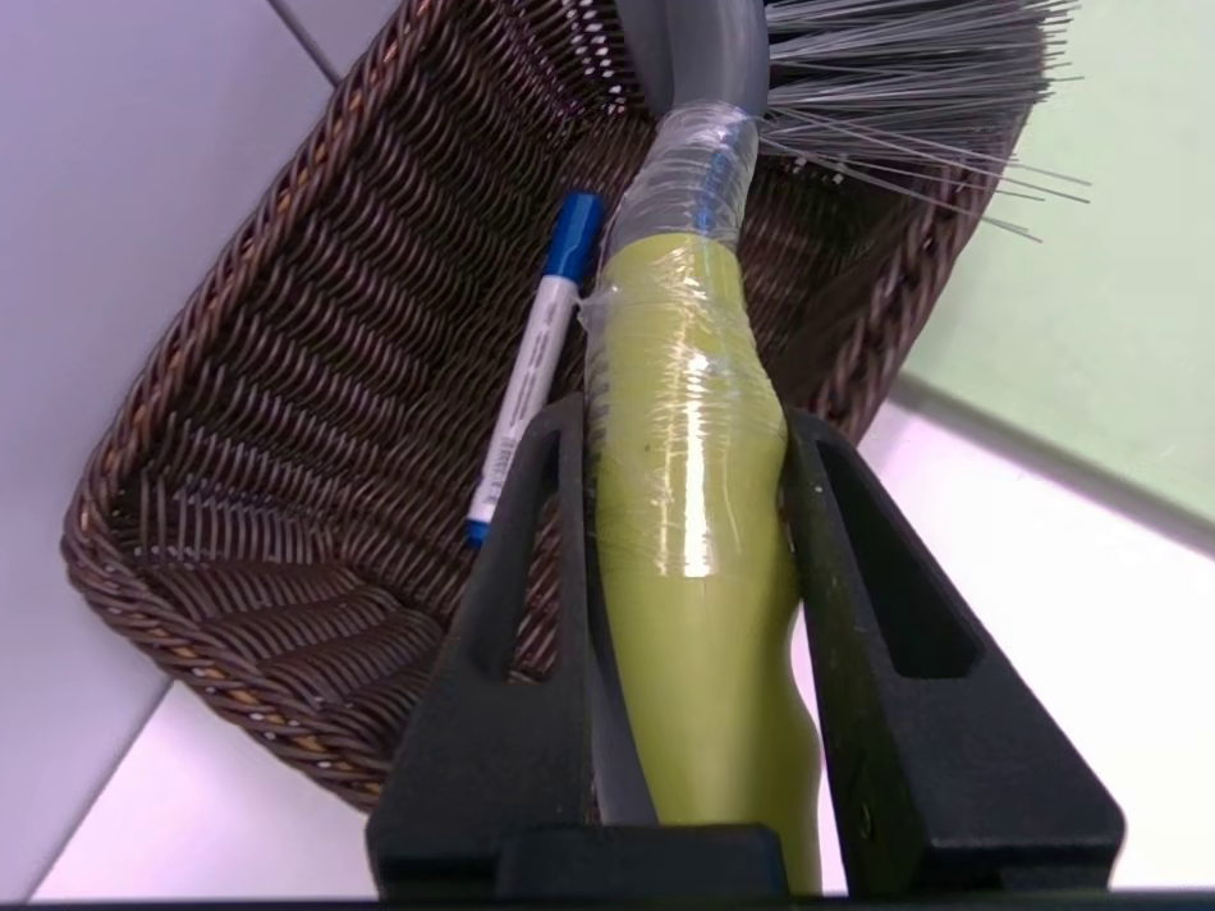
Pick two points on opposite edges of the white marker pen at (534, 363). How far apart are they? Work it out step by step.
Actual size ≈ 14.6 cm
Opposite edges: (480, 544), (587, 192)
Size in the image = √((587 − 480)² + (544 − 192)²) = 368 px
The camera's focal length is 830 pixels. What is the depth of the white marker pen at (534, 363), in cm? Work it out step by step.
Distance from the camera = focal length × actual size / size in the image = 830 × 14.6 / 368 = 32.9 cm
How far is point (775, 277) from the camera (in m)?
0.328
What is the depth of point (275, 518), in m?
0.308
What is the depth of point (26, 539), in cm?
25.2
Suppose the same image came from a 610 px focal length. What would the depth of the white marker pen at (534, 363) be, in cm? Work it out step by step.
Distance from the camera = focal length × actual size / size in the image = 610 × 14.6 / 368 = 24.2 cm
